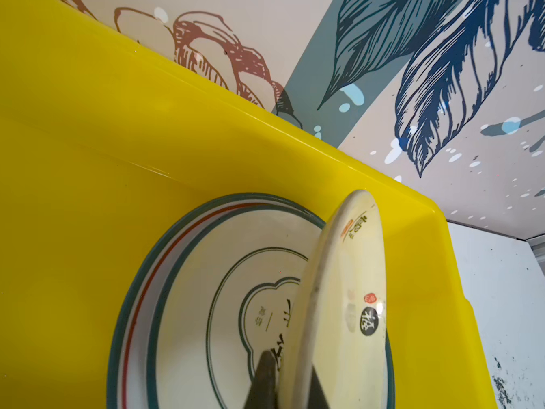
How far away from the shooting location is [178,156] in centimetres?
21.0

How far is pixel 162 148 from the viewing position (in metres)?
0.206

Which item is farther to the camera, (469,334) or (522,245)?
(522,245)

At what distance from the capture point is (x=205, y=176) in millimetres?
223

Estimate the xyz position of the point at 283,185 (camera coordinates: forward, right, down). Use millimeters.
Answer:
(222, 9, -14)

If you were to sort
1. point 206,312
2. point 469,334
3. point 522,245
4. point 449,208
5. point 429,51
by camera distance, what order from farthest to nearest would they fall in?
point 522,245, point 449,208, point 429,51, point 469,334, point 206,312

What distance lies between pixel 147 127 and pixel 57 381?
0.148m

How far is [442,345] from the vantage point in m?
0.190

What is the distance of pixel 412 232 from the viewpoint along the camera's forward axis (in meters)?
0.242

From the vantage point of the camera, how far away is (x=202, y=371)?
14.9 centimetres

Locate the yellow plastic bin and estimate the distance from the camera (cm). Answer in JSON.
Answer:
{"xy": [63, 172], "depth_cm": 20.0}

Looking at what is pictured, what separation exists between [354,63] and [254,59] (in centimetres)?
8.2

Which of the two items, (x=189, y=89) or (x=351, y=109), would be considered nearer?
(x=189, y=89)

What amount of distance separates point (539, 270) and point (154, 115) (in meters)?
0.689

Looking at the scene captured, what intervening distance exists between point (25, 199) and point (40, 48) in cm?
8.8

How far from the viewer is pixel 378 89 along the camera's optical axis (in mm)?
243

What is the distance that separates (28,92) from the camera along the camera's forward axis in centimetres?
18.0

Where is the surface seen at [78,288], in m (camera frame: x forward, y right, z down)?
(0.175, -0.120, 0.049)
